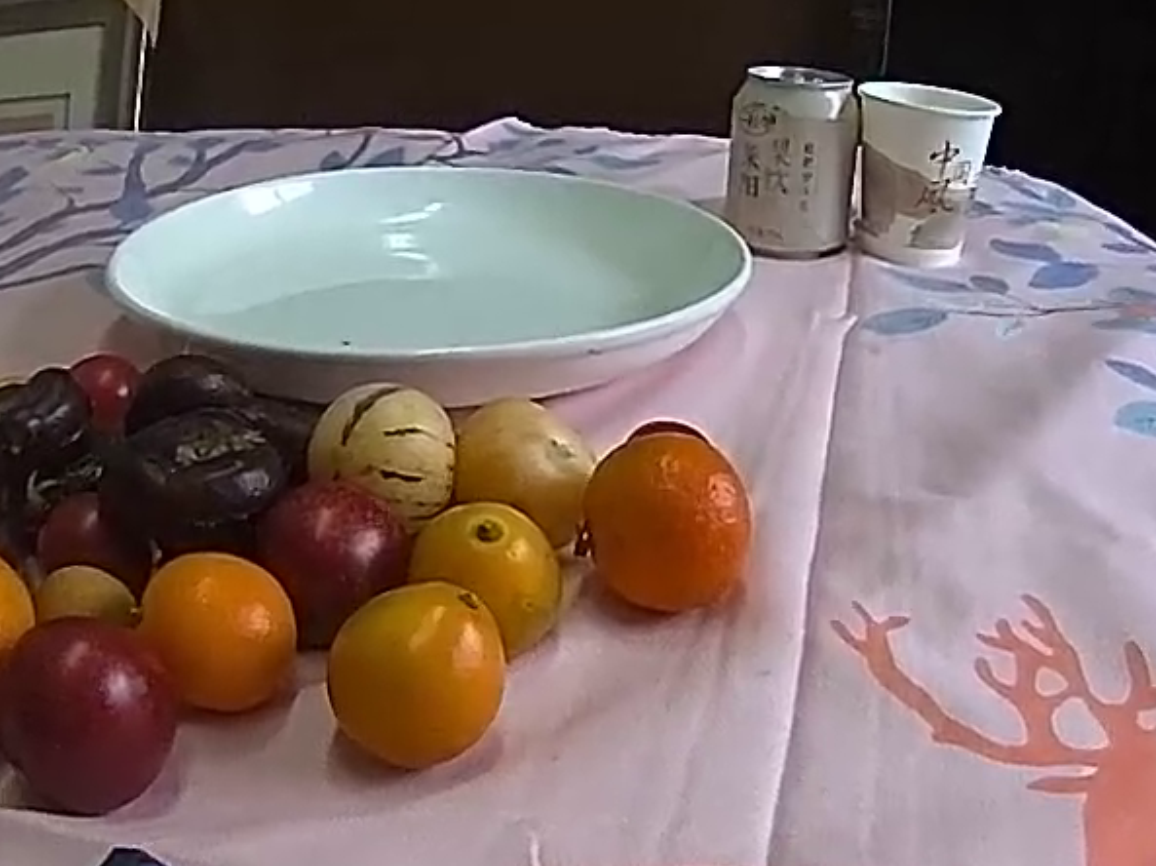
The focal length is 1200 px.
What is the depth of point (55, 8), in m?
1.220
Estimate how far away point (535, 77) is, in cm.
131.0
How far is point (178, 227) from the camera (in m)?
0.482
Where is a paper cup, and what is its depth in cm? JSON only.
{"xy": [924, 135], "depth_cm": 55.4}
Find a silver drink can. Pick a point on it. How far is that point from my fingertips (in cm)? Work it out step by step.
Where the fingertips would meet: at (689, 849), depth ~ 12.9 cm
Silver drink can: at (794, 118), depth ~ 56.3 cm
Forward = object depth - fingertip depth = 56.3 - 12.9 = 43.4 cm
Right of the fingertips ~ 5.5 cm
Down from the fingertips ~ -23.2 cm
Straight-line distance = sqrt(forward**2 + right**2 + down**2) = sqrt(43.4**2 + 5.5**2 + (-23.2)**2) = 49.5 cm
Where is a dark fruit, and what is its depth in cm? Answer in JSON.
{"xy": [90, 707], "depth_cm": 21.0}
